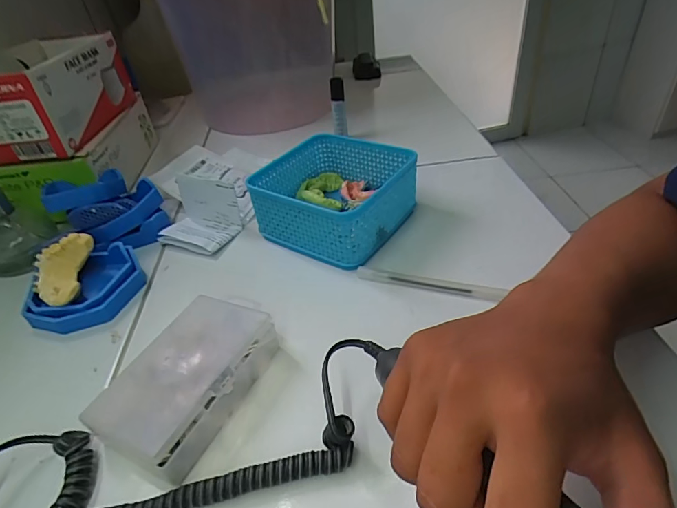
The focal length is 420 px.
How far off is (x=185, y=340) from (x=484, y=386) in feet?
0.688

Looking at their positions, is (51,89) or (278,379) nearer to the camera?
(278,379)

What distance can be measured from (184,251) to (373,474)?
286 millimetres

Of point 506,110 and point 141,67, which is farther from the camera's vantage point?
point 506,110

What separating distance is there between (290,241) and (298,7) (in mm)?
329

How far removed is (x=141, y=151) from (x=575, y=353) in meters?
0.584

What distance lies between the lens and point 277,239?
0.420m

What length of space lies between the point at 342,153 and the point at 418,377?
13.13 inches

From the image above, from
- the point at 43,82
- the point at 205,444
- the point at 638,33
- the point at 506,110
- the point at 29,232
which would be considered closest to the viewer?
the point at 205,444

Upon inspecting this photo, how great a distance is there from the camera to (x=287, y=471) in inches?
9.68

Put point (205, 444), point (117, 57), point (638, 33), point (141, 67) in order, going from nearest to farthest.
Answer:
point (205, 444)
point (117, 57)
point (141, 67)
point (638, 33)

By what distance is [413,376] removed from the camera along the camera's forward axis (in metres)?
0.192

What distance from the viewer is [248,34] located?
0.637 meters

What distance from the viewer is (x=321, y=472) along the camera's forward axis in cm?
24.7

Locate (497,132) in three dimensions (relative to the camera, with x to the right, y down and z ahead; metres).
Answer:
(0.811, -0.621, 2.164)

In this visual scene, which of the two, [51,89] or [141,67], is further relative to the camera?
[141,67]

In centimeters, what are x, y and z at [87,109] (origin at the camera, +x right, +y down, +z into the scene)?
(-27.9, -16.1, 47.1)

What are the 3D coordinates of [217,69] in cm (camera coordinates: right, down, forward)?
(-23.0, -35.2, 80.7)

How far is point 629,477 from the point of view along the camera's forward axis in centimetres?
15.0

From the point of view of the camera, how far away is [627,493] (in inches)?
5.78

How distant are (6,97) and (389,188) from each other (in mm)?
370

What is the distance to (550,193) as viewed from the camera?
178.5 cm

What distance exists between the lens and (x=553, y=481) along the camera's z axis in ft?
0.458
